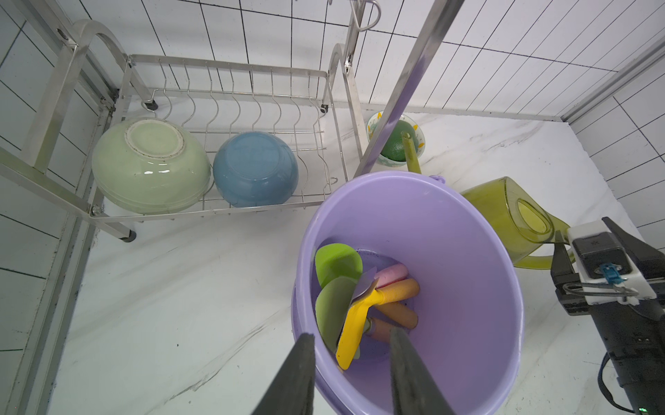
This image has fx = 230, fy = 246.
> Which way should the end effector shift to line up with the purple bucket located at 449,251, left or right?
right
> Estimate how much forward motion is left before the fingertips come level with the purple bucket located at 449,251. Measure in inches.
4.5in
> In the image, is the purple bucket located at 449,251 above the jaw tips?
yes
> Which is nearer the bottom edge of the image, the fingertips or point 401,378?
point 401,378
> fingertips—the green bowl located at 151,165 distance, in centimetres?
26.6cm
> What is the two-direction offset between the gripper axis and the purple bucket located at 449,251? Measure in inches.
3.8in to the right / 1.7in down
